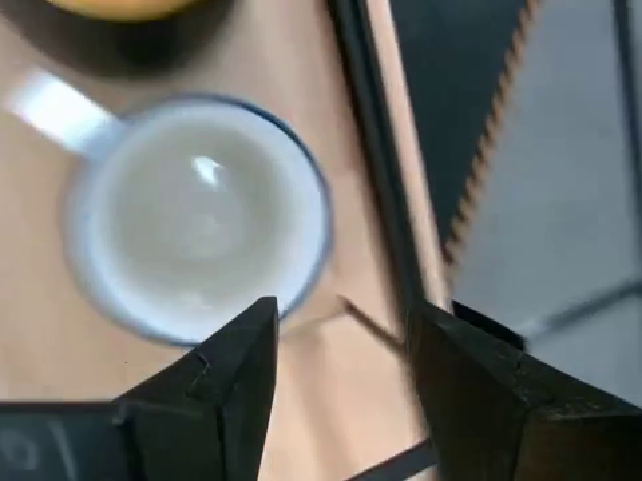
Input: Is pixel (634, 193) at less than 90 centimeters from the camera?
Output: No.
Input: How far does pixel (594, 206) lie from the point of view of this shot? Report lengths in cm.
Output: 153.8 centimeters.
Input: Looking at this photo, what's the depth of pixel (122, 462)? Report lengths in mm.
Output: 35 millimeters.
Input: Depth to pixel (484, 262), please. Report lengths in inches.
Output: 56.3 inches.
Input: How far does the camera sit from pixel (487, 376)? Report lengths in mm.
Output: 69 millimeters.
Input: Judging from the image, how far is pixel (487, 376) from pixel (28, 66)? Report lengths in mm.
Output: 275 millimeters.
